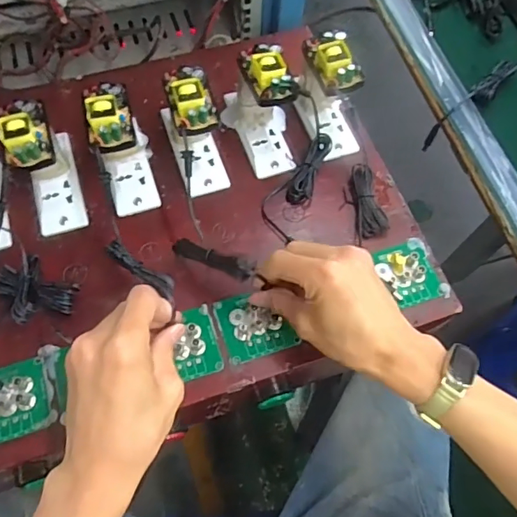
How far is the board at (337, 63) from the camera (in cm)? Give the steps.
Opposite edges: (320, 33), (346, 92)
True size: about 6.3 cm
Apparent size = sqrt((346 - 320)^2 + (92 - 33)^2) = 64 px
Focal length: about 500 px
Depth = focal length * true size / apparent size = 500 * 6.3 / 64 = 49.2 cm
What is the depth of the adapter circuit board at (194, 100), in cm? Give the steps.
Opposite edges: (182, 65), (201, 133)
True size: about 6.5 cm
Apparent size = sqrt((201 - 182)^2 + (133 - 65)^2) = 71 px
Depth = focal length * true size / apparent size = 500 * 6.5 / 71 = 45.8 cm
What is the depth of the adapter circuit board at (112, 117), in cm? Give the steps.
Opposite edges: (101, 82), (115, 152)
True size: about 6.4 cm
Apparent size = sqrt((115 - 101)^2 + (152 - 82)^2) = 71 px
Depth = focal length * true size / apparent size = 500 * 6.4 / 71 = 45.1 cm
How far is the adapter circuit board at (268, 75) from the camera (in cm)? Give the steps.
Opposite edges: (254, 45), (283, 104)
True size: about 6.2 cm
Apparent size = sqrt((283 - 254)^2 + (104 - 45)^2) = 66 px
Depth = focal length * true size / apparent size = 500 * 6.2 / 66 = 47.0 cm
